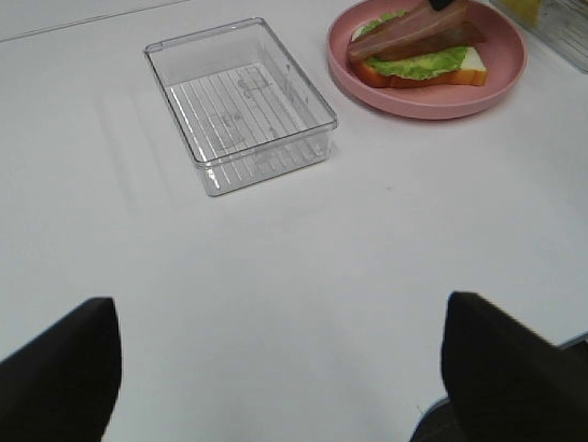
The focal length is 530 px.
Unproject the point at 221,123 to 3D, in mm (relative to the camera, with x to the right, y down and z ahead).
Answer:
(-74, -99, 535)

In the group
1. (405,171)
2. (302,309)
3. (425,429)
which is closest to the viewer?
(425,429)

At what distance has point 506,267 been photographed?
42.6 centimetres

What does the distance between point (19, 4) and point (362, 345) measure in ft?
2.045

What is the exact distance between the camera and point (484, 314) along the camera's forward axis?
0.106 meters

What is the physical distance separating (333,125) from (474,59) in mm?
200

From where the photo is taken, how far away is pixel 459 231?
17.68 inches

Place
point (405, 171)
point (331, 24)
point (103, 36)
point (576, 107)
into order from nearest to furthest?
point (405, 171), point (576, 107), point (331, 24), point (103, 36)

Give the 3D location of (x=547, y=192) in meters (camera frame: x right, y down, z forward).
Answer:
(0.222, -0.025, 0.475)

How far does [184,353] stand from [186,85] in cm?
31.0

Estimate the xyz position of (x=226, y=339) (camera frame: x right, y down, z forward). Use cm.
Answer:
(-4.9, 8.5, 38.9)

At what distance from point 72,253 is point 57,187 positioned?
0.268 feet

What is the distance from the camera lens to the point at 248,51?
58.6cm

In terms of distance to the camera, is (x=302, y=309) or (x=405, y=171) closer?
(x=302, y=309)

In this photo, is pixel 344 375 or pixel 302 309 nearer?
pixel 344 375

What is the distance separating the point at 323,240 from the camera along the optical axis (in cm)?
44.4

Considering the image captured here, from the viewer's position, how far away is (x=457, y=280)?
1.374ft

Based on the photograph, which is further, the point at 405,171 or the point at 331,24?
the point at 331,24

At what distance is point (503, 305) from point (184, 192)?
27.8cm

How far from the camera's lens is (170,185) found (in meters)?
0.482

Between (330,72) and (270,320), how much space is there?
0.309 metres

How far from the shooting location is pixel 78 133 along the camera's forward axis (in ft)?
1.724

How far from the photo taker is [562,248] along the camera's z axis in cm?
43.8
